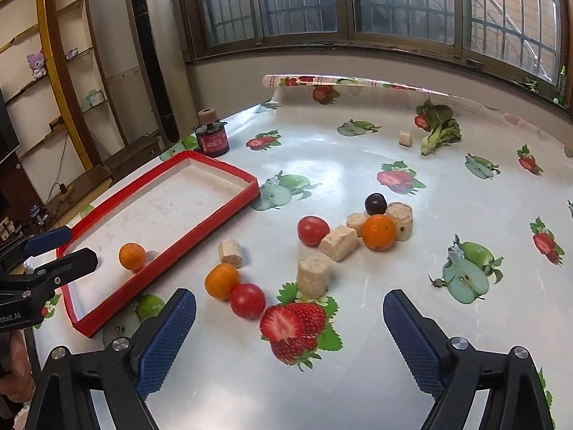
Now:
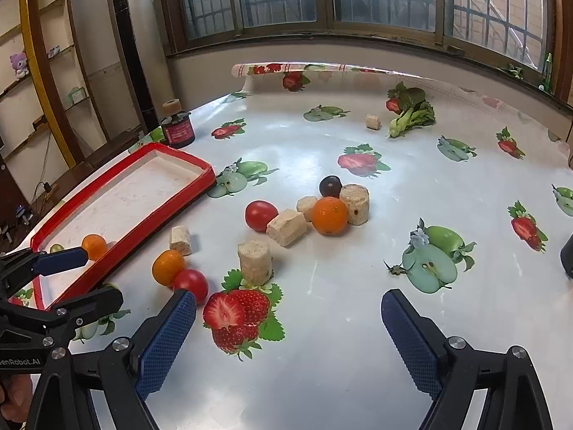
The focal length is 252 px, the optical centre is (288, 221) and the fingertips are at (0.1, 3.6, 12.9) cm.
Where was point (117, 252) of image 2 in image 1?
[160, 263]
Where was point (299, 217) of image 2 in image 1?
[352, 234]
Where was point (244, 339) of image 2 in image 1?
[304, 351]
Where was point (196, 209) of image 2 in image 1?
[241, 221]
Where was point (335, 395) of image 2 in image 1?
[391, 401]
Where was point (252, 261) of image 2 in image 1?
[313, 276]
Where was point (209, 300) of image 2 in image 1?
[265, 313]
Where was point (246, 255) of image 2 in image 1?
[308, 271]
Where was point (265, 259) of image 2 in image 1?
[326, 274]
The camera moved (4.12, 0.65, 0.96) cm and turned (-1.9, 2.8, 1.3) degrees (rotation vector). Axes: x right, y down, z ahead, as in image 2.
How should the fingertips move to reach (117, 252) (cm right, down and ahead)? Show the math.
Same point in image 1: (160, 263)
Lens distortion: too large to triangulate
Depth by eye: about 23.3 cm
Right of the camera: about -19.1 cm
Down from the camera: about 3.4 cm
From the fingertips = (right, down, depth) - fingertips = (-19.1, 3.4, 23.3) - (0.1, 3.6, 12.9) = (-19.2, -0.2, 10.4) cm
Is that point where the fingertips would close? no
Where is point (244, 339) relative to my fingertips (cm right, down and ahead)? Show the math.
Same point in image 1: (304, 351)
Lens distortion: too large to triangulate
Depth by eye: about 18.4 cm
Right of the camera: about -3.5 cm
Down from the camera: about 9.5 cm
From the fingertips = (right, down, depth) - fingertips = (-3.5, 9.5, 18.4) - (0.1, 3.6, 12.9) = (-3.6, 5.9, 5.5) cm
Is that point where the fingertips would close? no
